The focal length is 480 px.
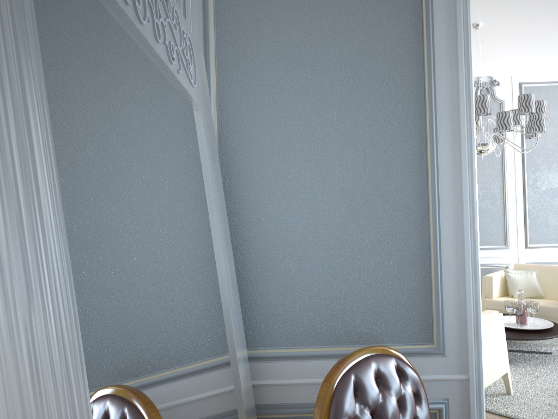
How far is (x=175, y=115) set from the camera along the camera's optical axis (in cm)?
105

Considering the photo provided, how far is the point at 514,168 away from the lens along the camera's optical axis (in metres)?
5.37

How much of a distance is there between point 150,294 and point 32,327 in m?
0.34

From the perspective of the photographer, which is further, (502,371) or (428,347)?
(502,371)

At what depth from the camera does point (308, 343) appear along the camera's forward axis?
1.71 m

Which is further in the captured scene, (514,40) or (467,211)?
(514,40)

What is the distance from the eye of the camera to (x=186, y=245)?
0.96 m

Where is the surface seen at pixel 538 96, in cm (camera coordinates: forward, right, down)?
(537, 288, -116)

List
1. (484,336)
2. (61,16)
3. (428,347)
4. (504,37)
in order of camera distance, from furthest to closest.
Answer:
(504,37) → (484,336) → (428,347) → (61,16)

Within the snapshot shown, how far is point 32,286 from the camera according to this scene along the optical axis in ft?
1.12

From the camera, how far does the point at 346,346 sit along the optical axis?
1.71 metres

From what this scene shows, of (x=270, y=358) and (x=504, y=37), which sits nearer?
(x=270, y=358)

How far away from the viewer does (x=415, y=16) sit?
5.66 ft

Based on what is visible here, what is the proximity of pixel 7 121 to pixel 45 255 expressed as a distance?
102 mm

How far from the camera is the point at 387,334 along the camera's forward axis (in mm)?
1710

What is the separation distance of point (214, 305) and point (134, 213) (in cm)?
61

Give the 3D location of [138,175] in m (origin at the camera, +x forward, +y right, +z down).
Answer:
(0.70, -0.20, -0.04)

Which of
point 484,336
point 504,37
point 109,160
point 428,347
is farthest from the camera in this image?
point 504,37

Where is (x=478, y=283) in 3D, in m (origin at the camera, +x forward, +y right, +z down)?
(1.72, 0.71, 0.30)

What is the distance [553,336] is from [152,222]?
385cm

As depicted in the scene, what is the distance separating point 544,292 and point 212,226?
4491 millimetres

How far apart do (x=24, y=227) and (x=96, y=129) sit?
0.24 m

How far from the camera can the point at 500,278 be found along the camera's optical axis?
480 centimetres
